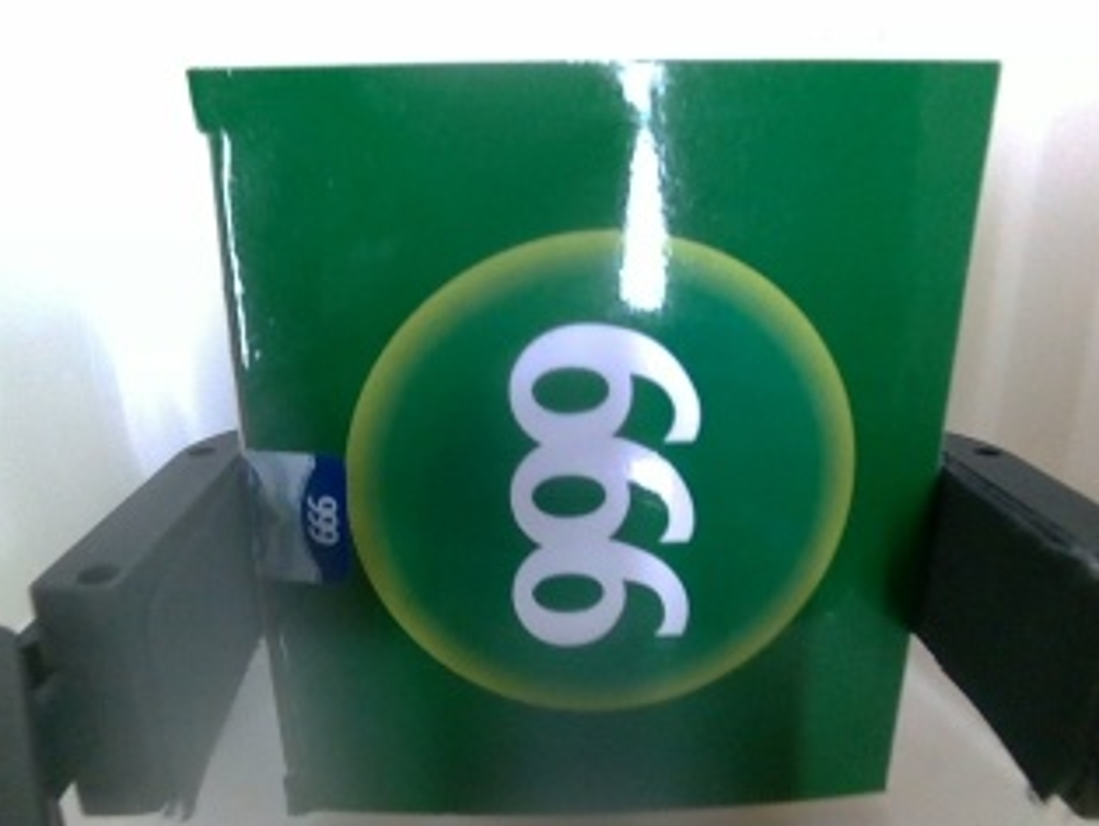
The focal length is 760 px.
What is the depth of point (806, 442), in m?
0.080
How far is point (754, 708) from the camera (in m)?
0.089
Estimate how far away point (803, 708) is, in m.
0.089
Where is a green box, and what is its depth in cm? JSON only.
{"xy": [593, 271], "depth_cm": 7.6}
